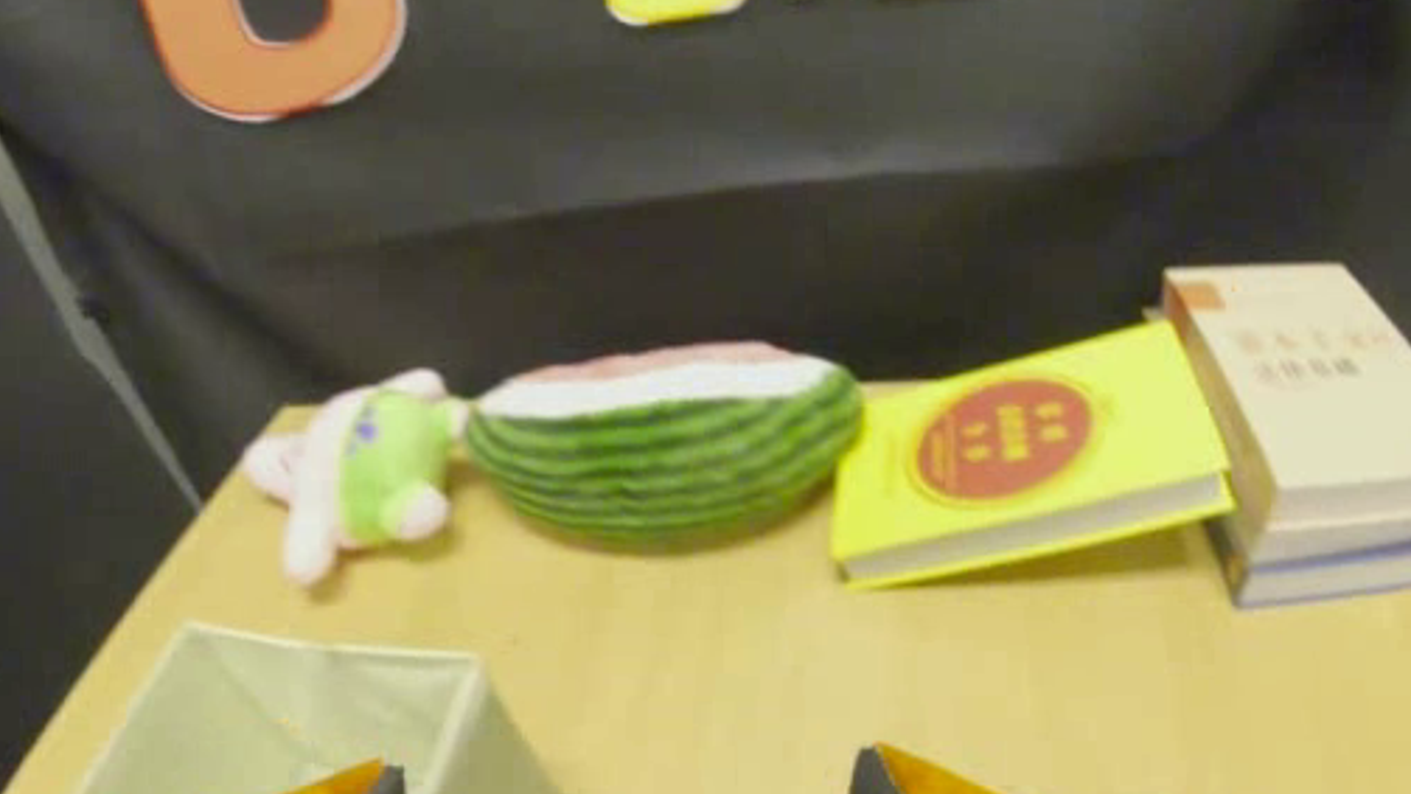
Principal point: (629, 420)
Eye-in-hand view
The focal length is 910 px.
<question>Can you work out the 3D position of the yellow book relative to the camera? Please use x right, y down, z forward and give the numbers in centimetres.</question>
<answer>[27.6, 3.0, 55.5]</answer>
